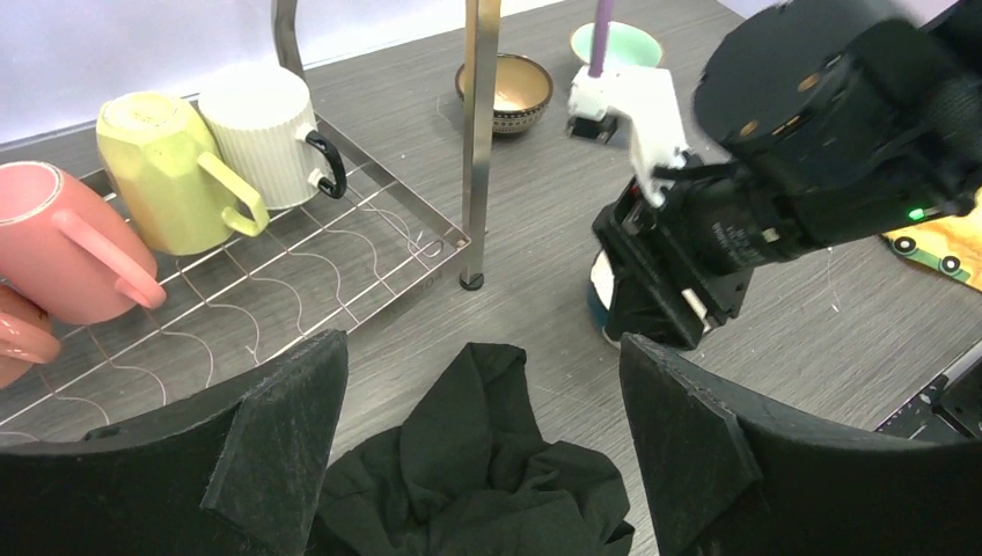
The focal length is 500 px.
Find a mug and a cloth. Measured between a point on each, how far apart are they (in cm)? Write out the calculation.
Mug: at (77, 261), depth ≈ 33.2 cm
Cloth: at (455, 485), depth ≈ 32.8 cm
Offset across the image ≈ 29.5 cm
Depth offset = 33.2 - 32.8 = 0.4 cm
Distance = √(offset across the image² + depth offset²) = √(29.5² + 0.4²) = 29.5 cm
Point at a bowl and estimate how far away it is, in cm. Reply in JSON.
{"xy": [522, 83], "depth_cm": 59.9}
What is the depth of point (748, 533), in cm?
7.5
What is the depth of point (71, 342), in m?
0.419
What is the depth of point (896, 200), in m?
0.200
